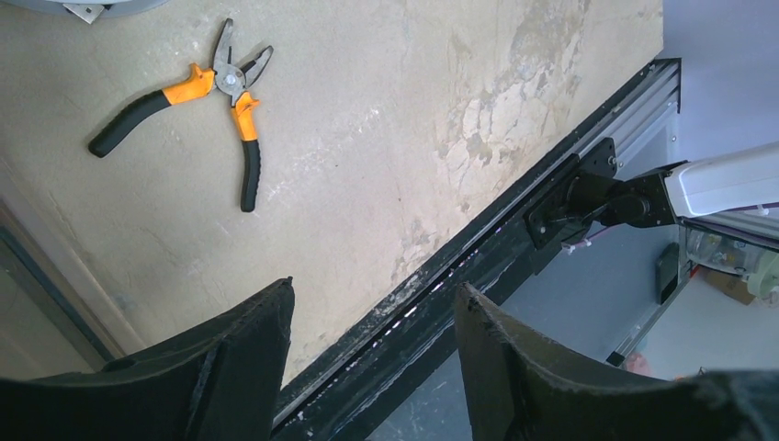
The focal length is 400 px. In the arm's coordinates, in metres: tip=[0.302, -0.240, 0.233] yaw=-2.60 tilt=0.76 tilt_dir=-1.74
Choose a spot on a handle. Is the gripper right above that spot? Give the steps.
Handle: at (250, 186)
Spot straight below the gripper: (246, 188)
Error right in the picture ≈ 0.004 m
Error up in the picture ≈ 0.002 m
Picture right, in the arm's axes = (cos(yaw), sin(yaw)) = (cos(-2.60), sin(-2.60)) = (-0.857, -0.516)
Picture up, in the arm's axes = (-sin(yaw), cos(yaw)) = (0.516, -0.857)
Move = error right * picture right + error up * picture up = 0.004 * (-0.857, -0.516) + 0.002 * (0.516, -0.857) = (-0.002, -0.004) m
New position = tip + move = (0.302, -0.240) + (-0.002, -0.004) = (0.300, -0.244) m
Distance to move = sqrt((-0.002)^2 + (-0.004)^2) = 0.004 m
Lined up (within 0.02 m)? 0.004 < 0.02, so yes
